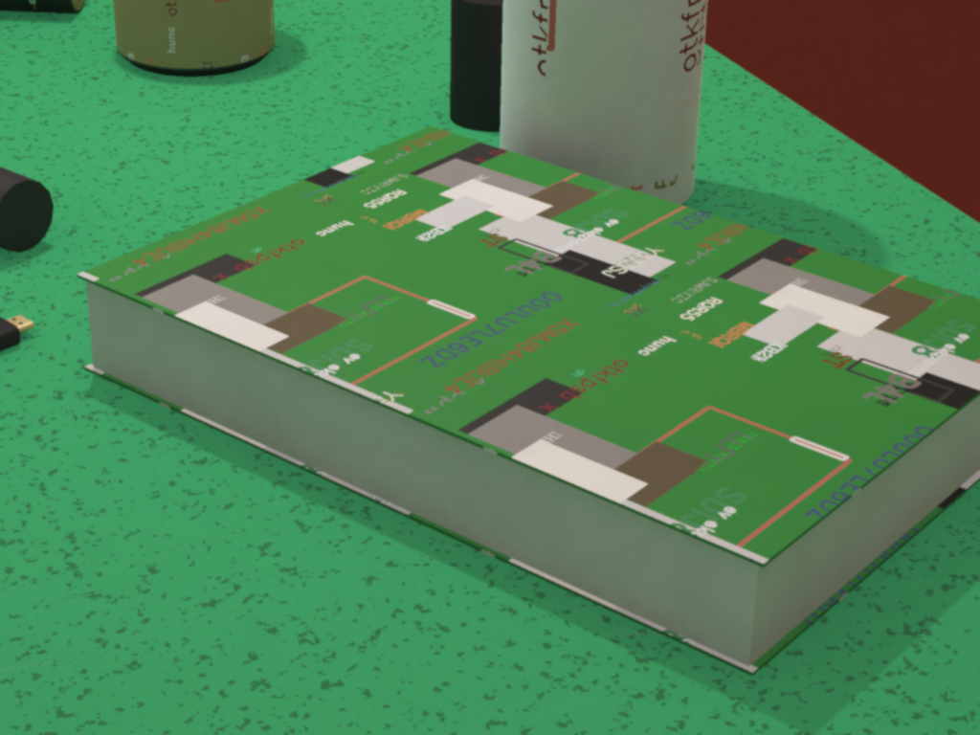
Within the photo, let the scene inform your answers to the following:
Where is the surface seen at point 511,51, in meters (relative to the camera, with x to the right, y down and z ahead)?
(0.007, -0.107, 0.680)

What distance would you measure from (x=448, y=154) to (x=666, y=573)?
0.765ft

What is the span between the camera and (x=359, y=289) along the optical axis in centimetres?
57.7

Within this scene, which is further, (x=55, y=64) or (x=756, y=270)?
(x=55, y=64)

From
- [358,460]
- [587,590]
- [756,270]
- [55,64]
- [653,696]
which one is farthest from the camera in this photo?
[55,64]

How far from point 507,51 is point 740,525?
0.865ft

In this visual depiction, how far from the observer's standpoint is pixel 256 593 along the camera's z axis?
0.496 m

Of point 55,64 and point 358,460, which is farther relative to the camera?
point 55,64

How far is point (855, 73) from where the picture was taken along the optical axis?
3.127 metres

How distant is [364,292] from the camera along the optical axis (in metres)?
0.576

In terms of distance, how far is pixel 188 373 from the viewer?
569mm

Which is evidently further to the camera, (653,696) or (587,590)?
(587,590)

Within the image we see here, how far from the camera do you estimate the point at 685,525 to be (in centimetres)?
46.9

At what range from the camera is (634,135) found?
0.674 meters

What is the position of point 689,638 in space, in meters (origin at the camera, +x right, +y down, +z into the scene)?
(0.048, 0.065, 0.481)

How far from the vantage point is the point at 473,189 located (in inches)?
25.37

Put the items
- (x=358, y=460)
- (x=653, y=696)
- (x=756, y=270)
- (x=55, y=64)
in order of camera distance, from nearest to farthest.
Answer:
(x=653, y=696) → (x=358, y=460) → (x=756, y=270) → (x=55, y=64)

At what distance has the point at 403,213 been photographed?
2.053 feet

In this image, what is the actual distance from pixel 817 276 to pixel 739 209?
0.126 m

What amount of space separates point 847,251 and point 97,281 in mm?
257

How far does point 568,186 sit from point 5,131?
0.243 metres

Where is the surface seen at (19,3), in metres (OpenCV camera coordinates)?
(-0.206, -0.159, 0.879)

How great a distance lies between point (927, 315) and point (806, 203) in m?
0.156
